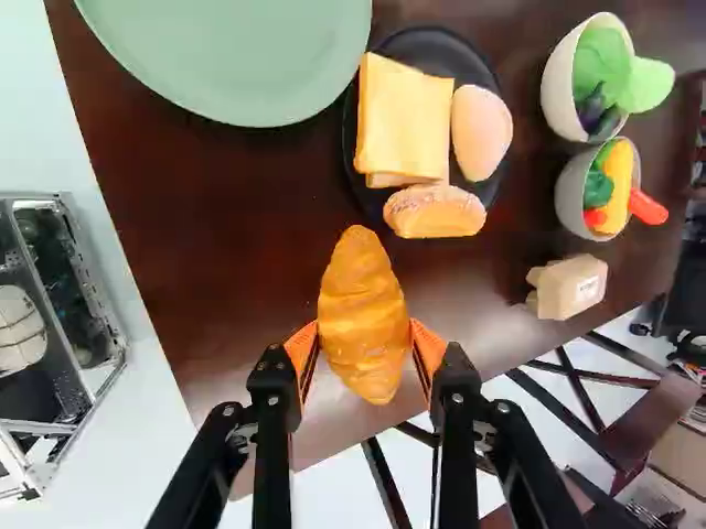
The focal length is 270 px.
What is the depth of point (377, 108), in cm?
26.9
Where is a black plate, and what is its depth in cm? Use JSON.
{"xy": [436, 39], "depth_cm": 30.3}
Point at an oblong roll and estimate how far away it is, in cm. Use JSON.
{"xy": [434, 213], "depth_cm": 30.6}
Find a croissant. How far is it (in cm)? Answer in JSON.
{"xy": [363, 313], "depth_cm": 16.7}
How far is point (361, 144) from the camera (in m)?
0.28
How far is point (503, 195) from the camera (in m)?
0.42
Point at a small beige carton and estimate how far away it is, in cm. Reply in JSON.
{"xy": [573, 289], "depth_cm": 44.0}
